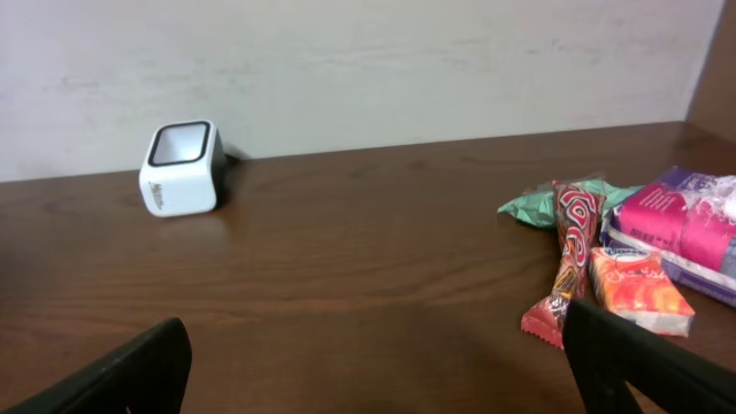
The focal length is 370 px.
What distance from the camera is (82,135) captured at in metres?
0.559

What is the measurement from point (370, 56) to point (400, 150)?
14.7cm

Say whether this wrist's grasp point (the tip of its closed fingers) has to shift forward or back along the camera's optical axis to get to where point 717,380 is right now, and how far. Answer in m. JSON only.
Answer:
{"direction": "back", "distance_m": 0.037}

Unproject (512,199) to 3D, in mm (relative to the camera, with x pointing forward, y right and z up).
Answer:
(448, 177, 7)

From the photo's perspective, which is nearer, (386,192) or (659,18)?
(386,192)

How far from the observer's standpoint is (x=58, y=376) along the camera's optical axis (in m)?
0.281

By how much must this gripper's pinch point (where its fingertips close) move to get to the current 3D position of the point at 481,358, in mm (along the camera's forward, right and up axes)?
(176, 85, -77)

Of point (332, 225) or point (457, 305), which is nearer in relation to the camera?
point (457, 305)

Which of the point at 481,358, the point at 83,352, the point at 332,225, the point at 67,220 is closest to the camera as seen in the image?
the point at 481,358

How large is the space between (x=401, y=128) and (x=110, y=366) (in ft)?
1.776

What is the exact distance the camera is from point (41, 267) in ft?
1.308

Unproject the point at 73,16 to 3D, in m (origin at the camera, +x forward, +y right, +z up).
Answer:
(0.479, -0.378, 0.245)

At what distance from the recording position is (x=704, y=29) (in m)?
0.530

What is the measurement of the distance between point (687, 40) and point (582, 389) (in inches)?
26.54

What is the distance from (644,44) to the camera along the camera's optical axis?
0.535 meters

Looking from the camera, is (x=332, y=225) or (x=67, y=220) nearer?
(x=332, y=225)

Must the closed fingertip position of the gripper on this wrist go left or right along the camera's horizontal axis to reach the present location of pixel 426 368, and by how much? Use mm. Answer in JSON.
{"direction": "right", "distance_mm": 44}

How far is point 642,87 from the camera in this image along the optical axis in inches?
22.39

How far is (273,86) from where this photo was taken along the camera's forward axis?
53.5cm

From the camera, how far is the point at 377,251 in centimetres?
38.2

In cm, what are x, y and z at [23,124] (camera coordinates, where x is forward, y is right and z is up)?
(54.7, -50.5, 11.9)

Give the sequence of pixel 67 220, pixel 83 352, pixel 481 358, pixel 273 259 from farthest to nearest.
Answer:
1. pixel 67 220
2. pixel 273 259
3. pixel 83 352
4. pixel 481 358

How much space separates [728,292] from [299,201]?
41.8 centimetres

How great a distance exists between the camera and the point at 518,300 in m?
0.314

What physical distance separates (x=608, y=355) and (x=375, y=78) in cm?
50.9

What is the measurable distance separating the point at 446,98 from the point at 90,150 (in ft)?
1.813

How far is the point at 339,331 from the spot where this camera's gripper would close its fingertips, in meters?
0.217
